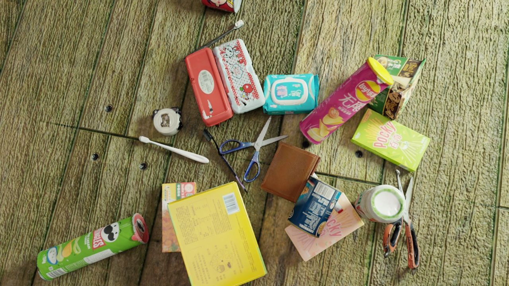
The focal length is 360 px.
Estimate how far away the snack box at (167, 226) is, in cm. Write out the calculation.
Opposite edges: (179, 183), (179, 252)
True size across the view ≈ 15.9 cm
Size in pixels = 252 - 183 = 69 px
Depth = focal length × true size / size in pixels = 360 × 15.9 / 69 = 83.0 cm
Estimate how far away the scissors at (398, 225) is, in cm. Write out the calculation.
Opposite edges: (399, 171), (407, 263)
True size across the view ≈ 19.8 cm
Size in pixels = √((407 - 399)² + (263 - 171)²) = 92 px
Depth = focal length × true size / size in pixels = 360 × 19.8 / 92 = 77.5 cm
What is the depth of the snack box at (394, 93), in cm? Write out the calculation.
Opposite edges: (400, 56), (392, 119)
True size across the view ≈ 14.3 cm
Size in pixels = √((400 - 392)² + (119 - 56)²) = 64 px
Depth = focal length × true size / size in pixels = 360 × 14.3 / 64 = 80.4 cm
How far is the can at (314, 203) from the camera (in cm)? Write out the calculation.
Opposite edges: (326, 183), (301, 230)
True size across the view ≈ 11.2 cm
Size in pixels = √((326 - 301)² + (230 - 183)²) = 53 px
Depth = focal length × true size / size in pixels = 360 × 11.2 / 53 = 76.1 cm
